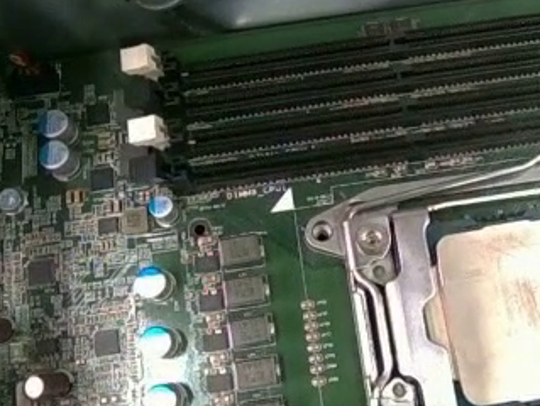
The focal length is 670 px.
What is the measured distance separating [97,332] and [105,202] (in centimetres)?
3.5

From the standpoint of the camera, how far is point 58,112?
0.19m

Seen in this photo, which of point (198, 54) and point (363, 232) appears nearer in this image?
point (363, 232)

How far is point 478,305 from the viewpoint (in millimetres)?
163

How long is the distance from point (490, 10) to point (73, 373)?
150mm

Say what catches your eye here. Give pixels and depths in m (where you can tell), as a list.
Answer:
- wire locking lever [515,168]
- green motherboard [80,279]: 0.183 m

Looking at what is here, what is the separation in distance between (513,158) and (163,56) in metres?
0.10

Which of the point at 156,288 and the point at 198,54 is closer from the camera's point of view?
the point at 156,288

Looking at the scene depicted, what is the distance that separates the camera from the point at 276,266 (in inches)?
7.00

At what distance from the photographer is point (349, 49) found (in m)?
0.19

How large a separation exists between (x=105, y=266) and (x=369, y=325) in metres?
0.07

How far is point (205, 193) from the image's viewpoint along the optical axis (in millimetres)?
185

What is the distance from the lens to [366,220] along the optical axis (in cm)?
17.4

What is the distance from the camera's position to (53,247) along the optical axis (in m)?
0.19

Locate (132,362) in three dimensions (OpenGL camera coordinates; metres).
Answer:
(-0.034, -0.041, -0.176)

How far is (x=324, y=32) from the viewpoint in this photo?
0.628ft

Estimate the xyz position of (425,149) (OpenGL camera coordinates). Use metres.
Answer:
(0.043, 0.015, -0.180)
